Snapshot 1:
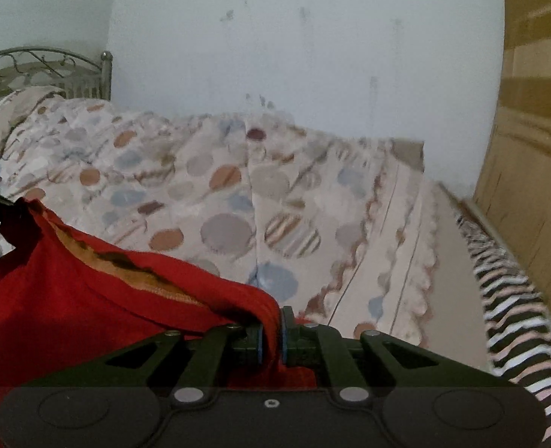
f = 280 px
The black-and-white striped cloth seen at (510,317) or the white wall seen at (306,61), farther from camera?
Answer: The white wall.
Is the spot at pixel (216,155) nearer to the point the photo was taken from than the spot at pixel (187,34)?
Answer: Yes.
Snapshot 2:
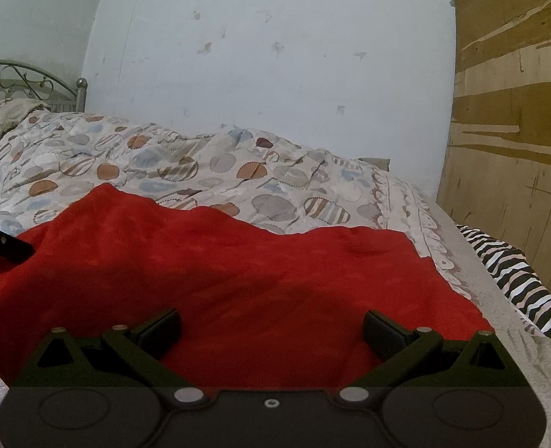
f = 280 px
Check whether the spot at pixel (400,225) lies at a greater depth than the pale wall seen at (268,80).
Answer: No.
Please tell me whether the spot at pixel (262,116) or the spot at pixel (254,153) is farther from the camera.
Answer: The spot at pixel (262,116).
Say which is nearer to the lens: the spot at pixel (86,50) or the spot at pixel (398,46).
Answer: The spot at pixel (398,46).
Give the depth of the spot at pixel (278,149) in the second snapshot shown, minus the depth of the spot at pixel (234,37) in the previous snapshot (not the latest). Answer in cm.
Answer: -56.6 cm.
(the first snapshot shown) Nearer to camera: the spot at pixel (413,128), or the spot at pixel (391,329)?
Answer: The spot at pixel (391,329).
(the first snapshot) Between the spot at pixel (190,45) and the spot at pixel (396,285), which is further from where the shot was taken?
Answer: The spot at pixel (190,45).
